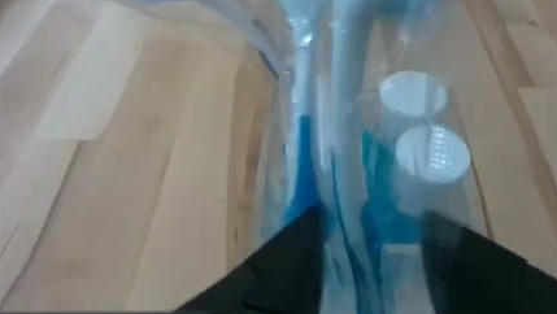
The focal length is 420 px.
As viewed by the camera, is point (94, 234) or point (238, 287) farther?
point (94, 234)

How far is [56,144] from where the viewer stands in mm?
277

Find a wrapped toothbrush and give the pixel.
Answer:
(307, 72)

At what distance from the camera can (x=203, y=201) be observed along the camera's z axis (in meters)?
0.235

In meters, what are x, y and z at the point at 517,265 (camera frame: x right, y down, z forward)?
(0.042, 0.019, 0.069)

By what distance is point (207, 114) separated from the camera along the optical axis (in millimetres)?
281

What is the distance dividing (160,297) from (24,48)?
24.6 cm

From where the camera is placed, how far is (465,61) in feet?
0.968

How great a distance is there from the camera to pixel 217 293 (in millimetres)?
67

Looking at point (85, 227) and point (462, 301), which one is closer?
point (462, 301)

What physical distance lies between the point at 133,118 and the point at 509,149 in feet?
0.784

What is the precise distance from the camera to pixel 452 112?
265mm

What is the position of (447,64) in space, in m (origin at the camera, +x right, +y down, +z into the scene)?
(0.124, -0.068, 0.295)

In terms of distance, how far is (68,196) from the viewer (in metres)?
0.251

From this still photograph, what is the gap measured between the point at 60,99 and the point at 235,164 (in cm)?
14.0

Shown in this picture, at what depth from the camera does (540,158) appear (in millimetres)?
234

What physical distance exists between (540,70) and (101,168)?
0.301 metres

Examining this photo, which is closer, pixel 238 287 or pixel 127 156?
pixel 238 287
